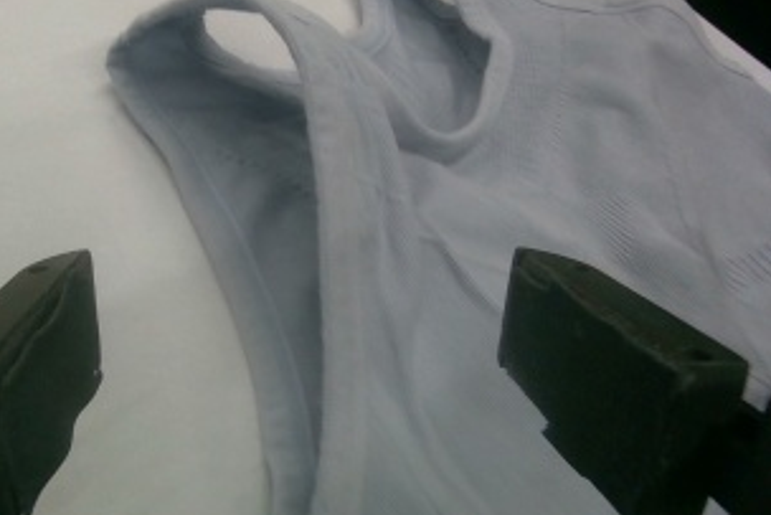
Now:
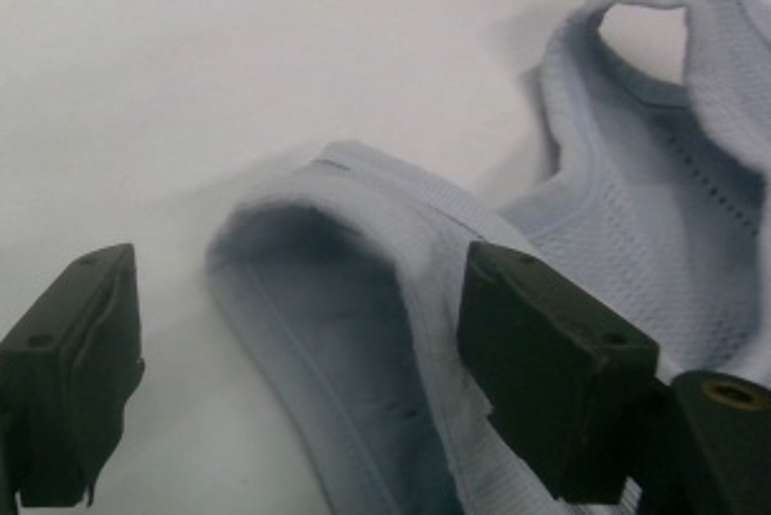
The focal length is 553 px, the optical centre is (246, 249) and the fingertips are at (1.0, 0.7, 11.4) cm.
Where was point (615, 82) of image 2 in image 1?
[421, 5]
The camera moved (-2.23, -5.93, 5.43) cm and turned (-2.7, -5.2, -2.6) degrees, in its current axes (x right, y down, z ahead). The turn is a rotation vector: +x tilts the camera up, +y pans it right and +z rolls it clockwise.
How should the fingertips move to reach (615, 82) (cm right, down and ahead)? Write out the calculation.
Match in image 1: (421, 5)
Lens distortion: small
Without the rotation = (421, 5) rotated by (2.7, 5.2, 2.6) degrees = (495, -26)
Disparity in x = 495 − 615 = -120 px
Pixels from centre = 495 − 246 = 249 px
Depth = (focal length × move right − pixels from centre × move ahead) / disparity = (553 × (-2.23) − 249 × 5.43) / (-120) = (-1233.19 − 1352.07) / (-120) = -2585.26 / (-120) = 21.5 cm
Right of the camera ≈ 14.5 cm
Down from the camera ≈ -6.6 cm
Offset = (right, down, depth) − fingertips = (14.5, -6.6, 21.5) − (1.0, 0.7, 11.4) = (13.5, -7.3, 10.1) cm
Would closing now pinch that exact spot? no
